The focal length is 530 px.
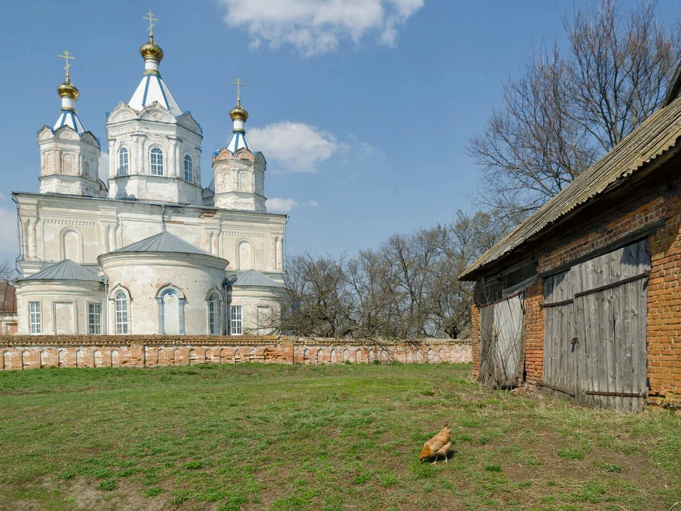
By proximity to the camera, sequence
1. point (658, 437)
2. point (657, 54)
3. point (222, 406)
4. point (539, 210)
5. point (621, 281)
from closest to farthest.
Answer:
1. point (658, 437)
2. point (621, 281)
3. point (222, 406)
4. point (539, 210)
5. point (657, 54)

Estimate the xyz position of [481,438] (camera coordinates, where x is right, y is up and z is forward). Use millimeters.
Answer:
(1572, -2043, 5852)

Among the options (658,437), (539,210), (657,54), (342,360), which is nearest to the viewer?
(658,437)

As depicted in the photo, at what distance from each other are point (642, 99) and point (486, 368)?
42.8ft

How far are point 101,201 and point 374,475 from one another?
1265 inches

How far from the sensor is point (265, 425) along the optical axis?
759cm

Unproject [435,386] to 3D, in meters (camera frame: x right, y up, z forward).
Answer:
(2.19, -2.98, 12.04)

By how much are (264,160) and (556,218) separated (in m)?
32.1

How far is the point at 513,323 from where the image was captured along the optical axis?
10998 millimetres

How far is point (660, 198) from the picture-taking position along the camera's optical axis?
6084 mm

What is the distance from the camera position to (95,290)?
29101 mm

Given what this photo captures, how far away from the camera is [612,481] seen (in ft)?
14.6

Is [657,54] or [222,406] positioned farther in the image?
[657,54]

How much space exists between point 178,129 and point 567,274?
3100 centimetres

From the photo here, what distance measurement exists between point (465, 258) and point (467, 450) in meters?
32.4

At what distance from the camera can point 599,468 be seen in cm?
476

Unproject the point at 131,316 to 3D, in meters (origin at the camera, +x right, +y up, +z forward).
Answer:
(-10.46, -3.08, 26.92)

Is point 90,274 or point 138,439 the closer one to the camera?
point 138,439

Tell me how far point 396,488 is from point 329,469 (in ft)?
2.72

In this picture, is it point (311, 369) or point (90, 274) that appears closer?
point (311, 369)

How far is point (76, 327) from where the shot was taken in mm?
28280

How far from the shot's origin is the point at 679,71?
8846 mm

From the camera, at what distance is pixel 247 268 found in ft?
119
